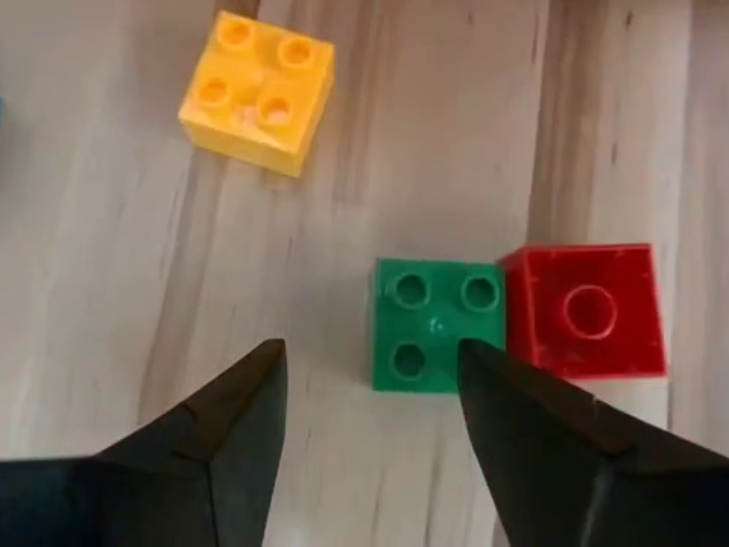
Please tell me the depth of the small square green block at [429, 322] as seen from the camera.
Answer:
12.0 centimeters or so.
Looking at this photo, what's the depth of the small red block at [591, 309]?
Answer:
It's 12.2 centimeters away.
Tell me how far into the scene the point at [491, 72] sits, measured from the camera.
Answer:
Close to 15.2 centimeters.
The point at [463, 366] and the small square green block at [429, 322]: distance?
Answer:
I'd say 1.8 centimeters.
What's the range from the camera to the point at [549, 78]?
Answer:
Depth: 15.3 centimeters.
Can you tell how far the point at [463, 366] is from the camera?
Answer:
Roughly 10.5 centimeters from the viewpoint.
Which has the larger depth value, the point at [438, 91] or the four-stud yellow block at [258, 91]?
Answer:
The point at [438, 91] lies farther out.
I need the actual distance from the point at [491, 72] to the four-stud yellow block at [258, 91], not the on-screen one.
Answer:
They're about 7.2 centimeters apart.
